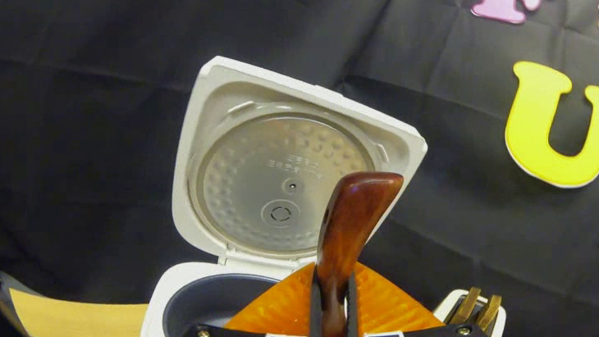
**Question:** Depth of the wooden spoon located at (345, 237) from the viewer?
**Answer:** 10 cm

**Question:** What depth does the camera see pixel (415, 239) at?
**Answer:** 64 cm

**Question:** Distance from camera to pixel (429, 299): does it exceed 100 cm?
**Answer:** no

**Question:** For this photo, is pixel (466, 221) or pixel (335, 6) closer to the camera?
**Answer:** pixel (466, 221)

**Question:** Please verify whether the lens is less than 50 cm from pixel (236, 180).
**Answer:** yes

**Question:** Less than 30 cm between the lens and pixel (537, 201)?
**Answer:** no

